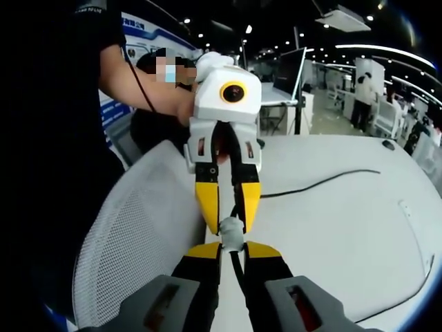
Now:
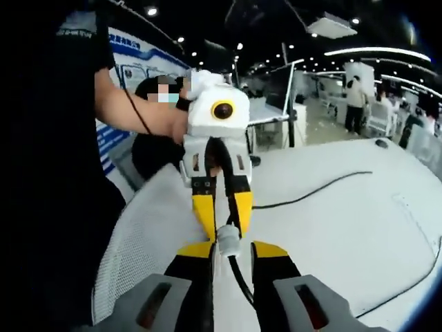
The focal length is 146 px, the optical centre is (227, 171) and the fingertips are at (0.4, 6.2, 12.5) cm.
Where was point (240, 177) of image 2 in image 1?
[249, 166]
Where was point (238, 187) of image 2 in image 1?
[246, 176]
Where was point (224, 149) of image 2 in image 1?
[232, 135]
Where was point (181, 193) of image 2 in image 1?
[179, 172]
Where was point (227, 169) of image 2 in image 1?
[235, 157]
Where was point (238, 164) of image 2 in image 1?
[247, 151]
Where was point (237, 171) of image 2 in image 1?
[246, 159]
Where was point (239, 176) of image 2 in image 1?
[247, 165]
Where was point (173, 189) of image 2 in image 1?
[169, 167]
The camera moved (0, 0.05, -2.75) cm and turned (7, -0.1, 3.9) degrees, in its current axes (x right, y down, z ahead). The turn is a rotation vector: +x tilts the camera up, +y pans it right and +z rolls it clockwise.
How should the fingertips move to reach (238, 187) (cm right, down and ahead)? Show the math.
In image 1: (246, 176)
Lens distortion: small
With the camera's turn undone = (246, 176) rotated by (-7, 0.1, -3.9) degrees = (247, 193)
Shift in x = 247 - 238 = 9 px, too small to triangulate
Estimated depth ~ 15.6 cm
Right of the camera = (x - centre x) * depth / focal length = (238 - 227) * 15.6 / 146 = 1.2 cm
Down from the camera = (y - centre y) * depth / focal length = (187 - 171) * 15.6 / 146 = 1.7 cm
Offset = (right, down, depth) - fingertips = (1.2, 1.7, 15.6) - (0.4, 6.2, 12.5) = (0.8, -4.5, 3.1) cm
Between the fingers? no
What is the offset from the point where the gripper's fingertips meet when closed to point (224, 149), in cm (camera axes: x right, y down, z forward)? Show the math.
In image 1: (232, 135)
Lens distortion: small
With the camera's turn undone = (232, 135) rotated by (-7, 0.1, -3.9) degrees = (230, 153)
Shift in x = 230 - 224 = 6 px, too small to triangulate
Estimated depth ~ 17.4 cm
Right of the camera = (x - centre x) * depth / focal length = (224 - 227) * 17.4 / 146 = -0.4 cm
Down from the camera = (y - centre y) * depth / focal length = (149 - 171) * 17.4 / 146 = -2.6 cm
Offset = (right, down, depth) - fingertips = (-0.4, -2.6, 17.4) - (0.4, 6.2, 12.5) = (-0.8, -8.8, 4.9) cm
Between the fingers? no
